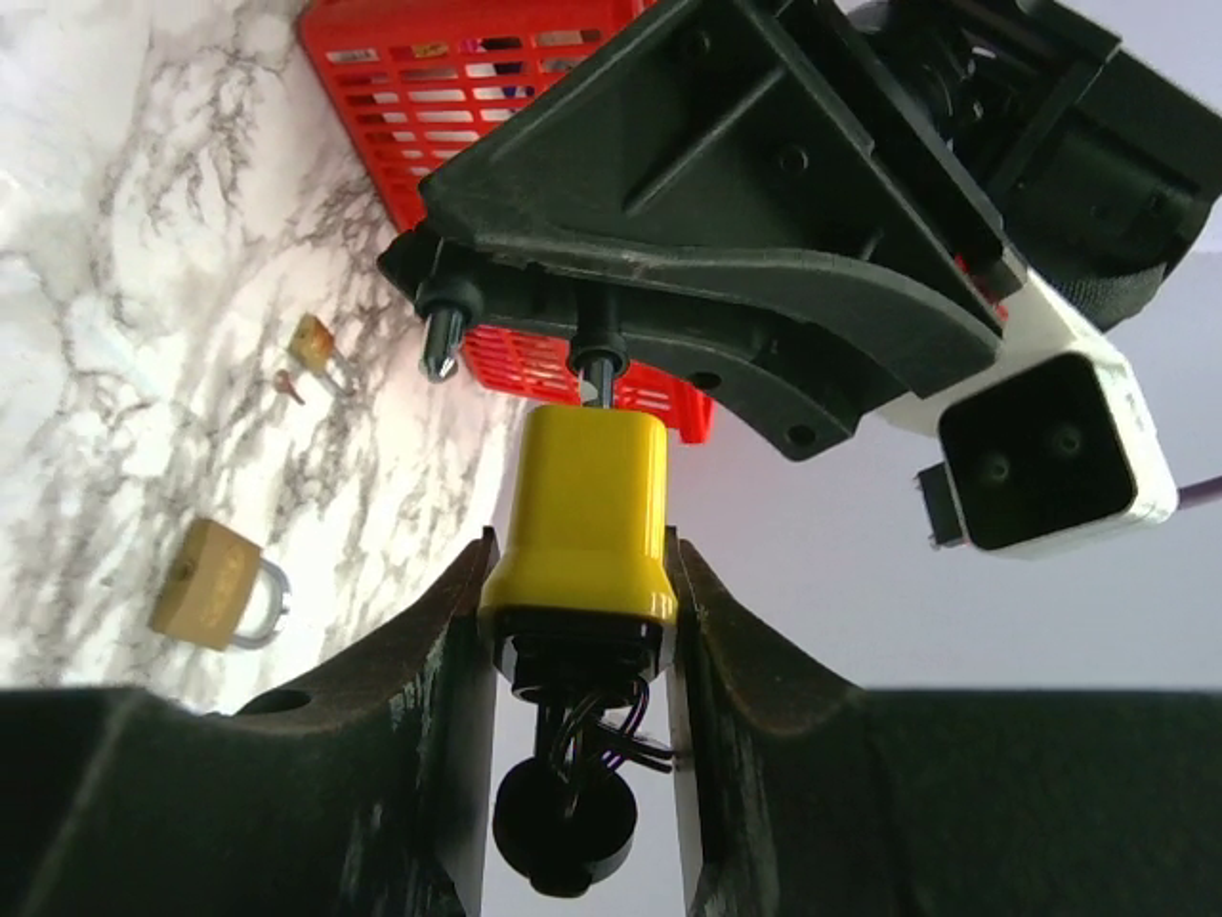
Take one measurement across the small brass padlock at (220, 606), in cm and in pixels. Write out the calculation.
Actual size ≈ 6.5 cm
Edges: (205, 646), (248, 540)
Size in pixels = sqrt((248 - 205)^2 + (646 - 540)^2) = 114 px
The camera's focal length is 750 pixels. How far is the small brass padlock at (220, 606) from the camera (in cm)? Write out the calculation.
Distance = focal length * actual size / size in pixels = 750 * 6.5 / 114 = 42.8 cm
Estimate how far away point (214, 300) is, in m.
0.430
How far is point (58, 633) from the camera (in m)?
0.354
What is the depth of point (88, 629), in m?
0.370
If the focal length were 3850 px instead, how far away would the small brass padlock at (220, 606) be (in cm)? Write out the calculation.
Distance = focal length * actual size / size in pixels = 3850 * 6.5 / 114 = 219.5 cm
